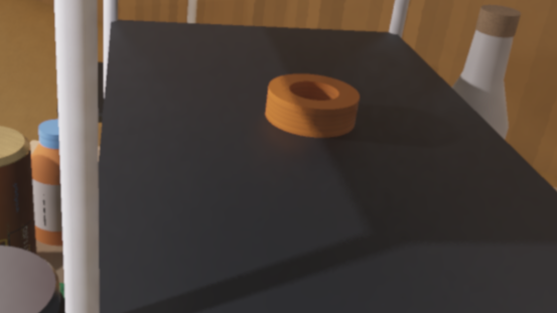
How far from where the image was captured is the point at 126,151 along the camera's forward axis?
39.6 cm

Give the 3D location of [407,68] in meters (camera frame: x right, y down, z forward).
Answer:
(0.102, -0.069, 0.574)

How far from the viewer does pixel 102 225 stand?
0.33m

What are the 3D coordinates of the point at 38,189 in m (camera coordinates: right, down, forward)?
(-0.202, 0.028, 0.588)

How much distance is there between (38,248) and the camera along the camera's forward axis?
0.60m

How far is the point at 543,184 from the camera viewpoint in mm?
419

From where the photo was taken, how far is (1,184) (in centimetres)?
49.7

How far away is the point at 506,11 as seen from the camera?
567 mm

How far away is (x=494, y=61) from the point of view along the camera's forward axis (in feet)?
1.88

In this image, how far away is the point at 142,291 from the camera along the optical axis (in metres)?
0.29

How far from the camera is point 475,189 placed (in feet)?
1.33
